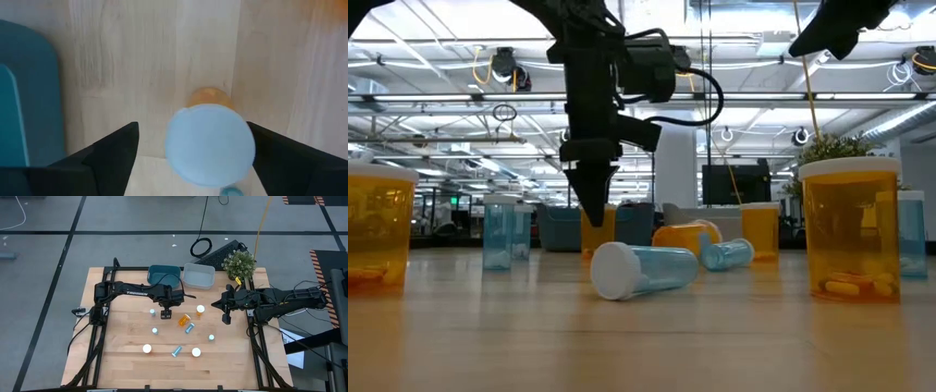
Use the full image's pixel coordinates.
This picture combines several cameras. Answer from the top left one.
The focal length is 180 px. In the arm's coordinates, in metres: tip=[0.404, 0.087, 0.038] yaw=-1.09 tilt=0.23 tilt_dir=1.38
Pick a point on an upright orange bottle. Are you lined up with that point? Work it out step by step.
Upright orange bottle: at (210, 142)
Going straight down, the gripper lands at: (191, 130)
Gap right in the picture ≈ 0.011 m
Gap up in the picture ≈ 0.004 m
Picture right, in the arm's axes = (cos(yaw), sin(yaw)) = (cos(-1.09), sin(-1.09)) = (0.462, -0.887)
Picture up, in the arm's axes = (-sin(yaw), cos(yaw)) = (0.887, 0.462)
Move = gap right × picture right + gap up × picture up = 0.011 × (0.462, -0.887) + 0.004 × (0.887, 0.462) = (0.009, -0.008) m
Goal = tip + move = (0.404, 0.087) + (0.009, -0.008) = (0.413, 0.079) m
Length of the move = √(0.009² + (-0.008)²) = 0.012 m
Lined up (within 0.02 m)? 0.012 < 0.02, so yes
